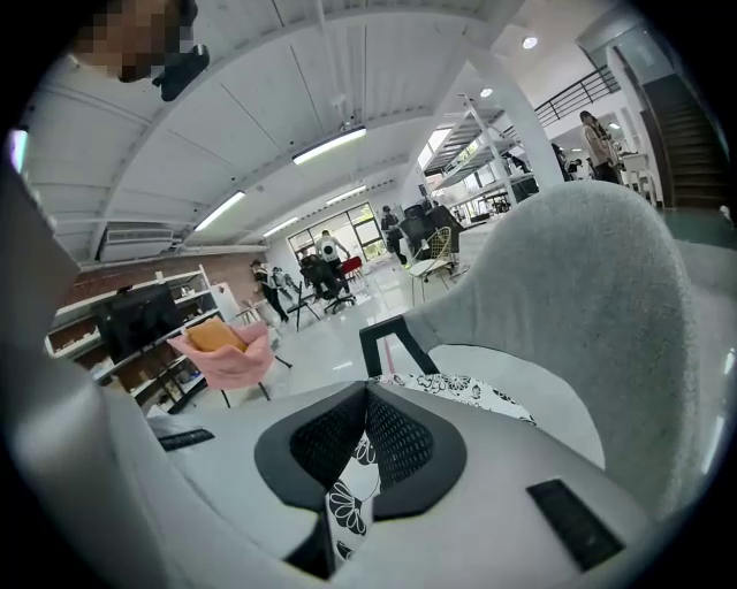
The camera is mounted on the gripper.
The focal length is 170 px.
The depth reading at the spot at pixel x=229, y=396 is 1.52m.
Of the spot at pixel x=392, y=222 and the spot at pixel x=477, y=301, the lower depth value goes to the spot at pixel x=477, y=301.
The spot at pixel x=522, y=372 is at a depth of 0.66m.
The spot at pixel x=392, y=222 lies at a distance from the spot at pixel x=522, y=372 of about 4.01m.
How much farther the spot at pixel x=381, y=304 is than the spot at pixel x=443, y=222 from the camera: 0.74m.
